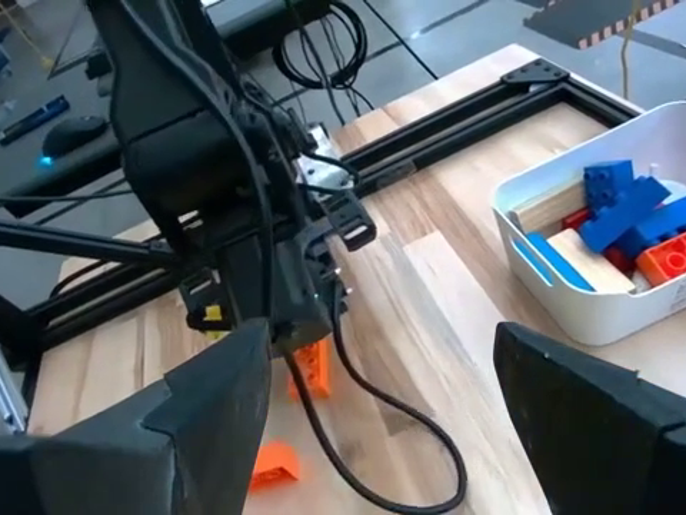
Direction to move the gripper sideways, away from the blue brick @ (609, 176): left.
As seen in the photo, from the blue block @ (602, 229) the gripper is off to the left.
